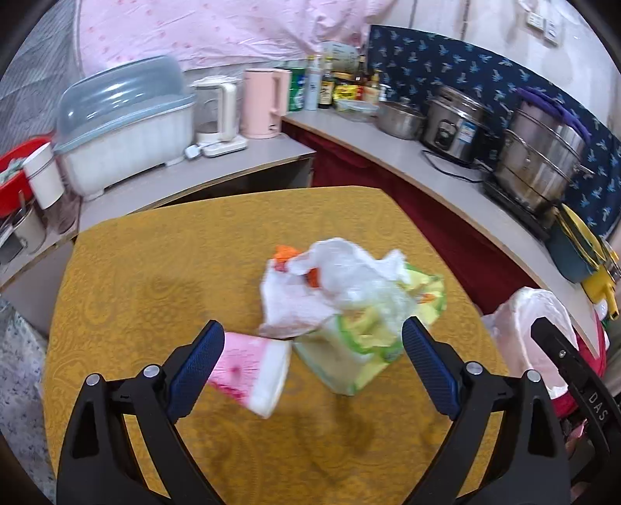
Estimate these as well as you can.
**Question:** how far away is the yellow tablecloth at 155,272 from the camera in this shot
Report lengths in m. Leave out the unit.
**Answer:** 0.291

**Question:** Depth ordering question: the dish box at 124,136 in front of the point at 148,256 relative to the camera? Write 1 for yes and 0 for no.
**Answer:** 0

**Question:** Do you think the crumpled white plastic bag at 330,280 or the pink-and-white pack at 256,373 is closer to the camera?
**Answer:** pink-and-white pack

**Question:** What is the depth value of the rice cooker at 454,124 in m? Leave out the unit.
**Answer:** 0.613

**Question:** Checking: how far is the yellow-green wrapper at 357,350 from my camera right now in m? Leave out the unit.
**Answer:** 0.187

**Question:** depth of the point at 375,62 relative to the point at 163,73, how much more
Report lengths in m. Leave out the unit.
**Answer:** 0.530

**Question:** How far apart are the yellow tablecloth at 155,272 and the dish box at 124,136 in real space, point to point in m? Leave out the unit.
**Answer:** 0.370

